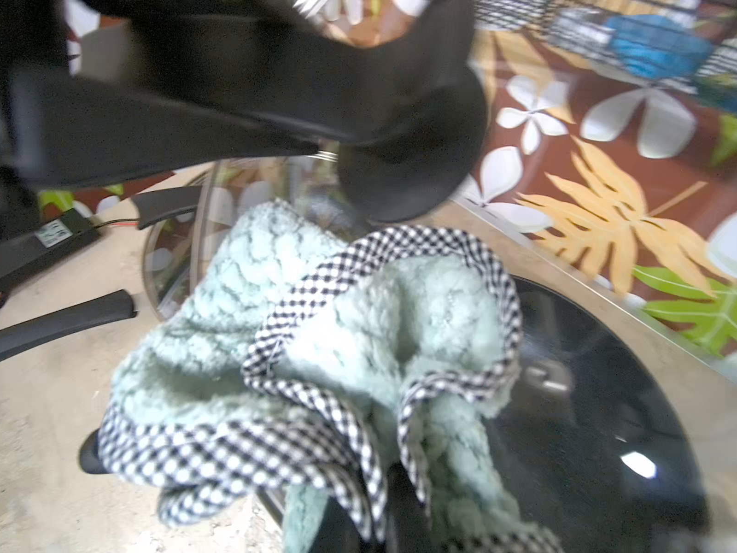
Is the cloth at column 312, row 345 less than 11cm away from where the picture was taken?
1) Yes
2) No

1) Yes

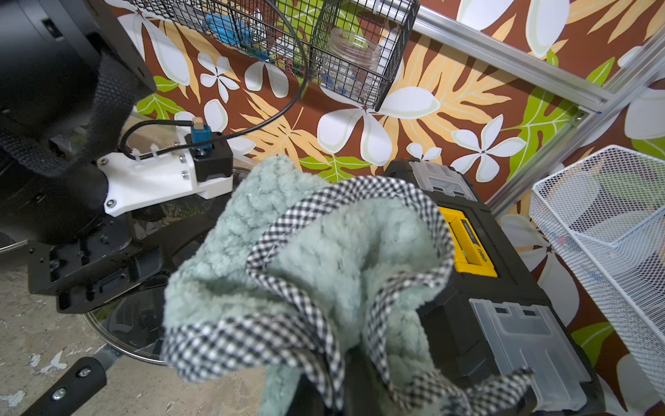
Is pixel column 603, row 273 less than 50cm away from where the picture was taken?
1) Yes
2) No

1) Yes

